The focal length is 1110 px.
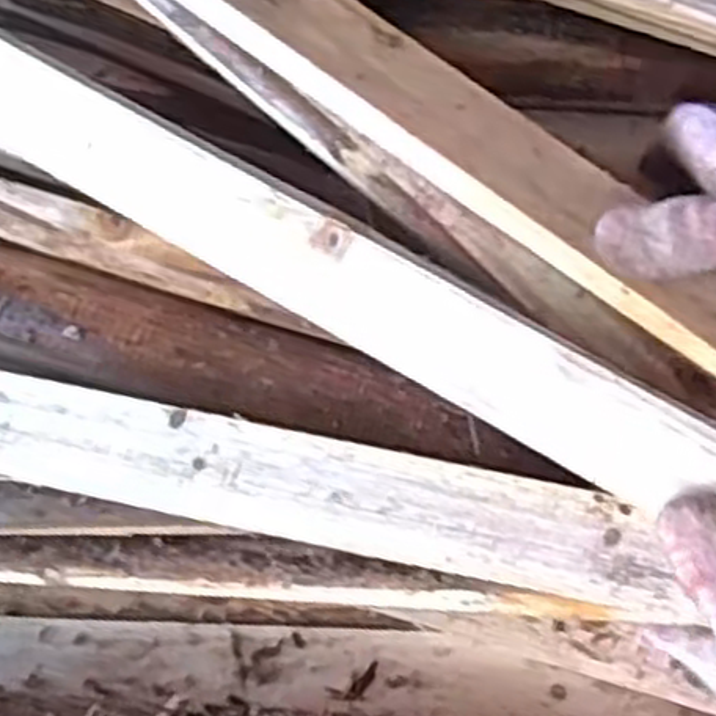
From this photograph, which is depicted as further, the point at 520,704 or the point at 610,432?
the point at 520,704

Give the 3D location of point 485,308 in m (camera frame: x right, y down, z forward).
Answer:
(0.047, -0.018, 0.403)

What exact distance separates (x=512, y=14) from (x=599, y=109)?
6.3 centimetres

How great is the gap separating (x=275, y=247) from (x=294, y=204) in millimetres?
19

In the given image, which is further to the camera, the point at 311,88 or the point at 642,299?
the point at 311,88

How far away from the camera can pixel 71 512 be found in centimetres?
44.6

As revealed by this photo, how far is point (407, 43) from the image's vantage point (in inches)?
17.26

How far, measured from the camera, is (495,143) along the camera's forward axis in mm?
420

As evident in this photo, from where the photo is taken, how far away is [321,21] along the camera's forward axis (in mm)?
439

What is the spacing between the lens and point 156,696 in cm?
47.0

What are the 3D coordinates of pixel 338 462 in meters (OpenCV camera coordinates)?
(-0.007, 0.040, 0.424)

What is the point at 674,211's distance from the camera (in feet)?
1.26

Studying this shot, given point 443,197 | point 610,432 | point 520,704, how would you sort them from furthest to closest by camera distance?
point 520,704 > point 443,197 > point 610,432

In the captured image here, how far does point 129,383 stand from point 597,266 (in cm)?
19.5

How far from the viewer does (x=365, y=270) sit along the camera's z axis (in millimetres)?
419

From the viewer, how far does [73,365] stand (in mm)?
466

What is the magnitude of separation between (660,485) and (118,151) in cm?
25.0

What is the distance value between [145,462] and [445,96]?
0.599ft

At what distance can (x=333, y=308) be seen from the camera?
1.402 feet

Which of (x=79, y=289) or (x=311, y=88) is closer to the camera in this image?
(x=311, y=88)

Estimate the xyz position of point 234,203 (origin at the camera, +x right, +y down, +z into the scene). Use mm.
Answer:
(-47, -60, 439)

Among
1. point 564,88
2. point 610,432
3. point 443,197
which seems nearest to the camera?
point 610,432

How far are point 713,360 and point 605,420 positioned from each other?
4.4cm
